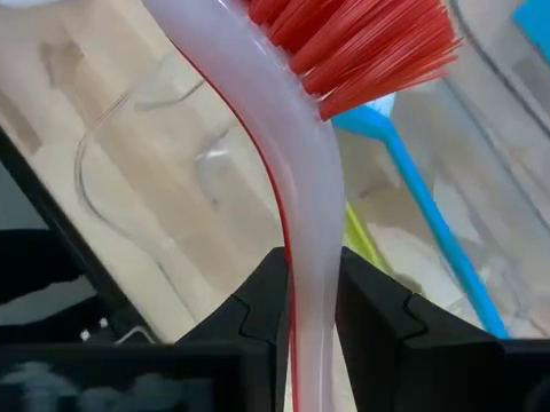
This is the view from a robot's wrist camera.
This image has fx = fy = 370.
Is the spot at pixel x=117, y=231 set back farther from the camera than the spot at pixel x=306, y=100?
yes
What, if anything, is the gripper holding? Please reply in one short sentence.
The gripper is holding the white and red handle of a brush with red bristles.
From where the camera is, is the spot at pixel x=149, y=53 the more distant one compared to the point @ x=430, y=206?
yes
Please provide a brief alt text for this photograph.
Gripper holding a red-bristled brush
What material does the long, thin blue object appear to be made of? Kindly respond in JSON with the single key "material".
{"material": "plastic"}
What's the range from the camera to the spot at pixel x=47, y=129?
11.8 in
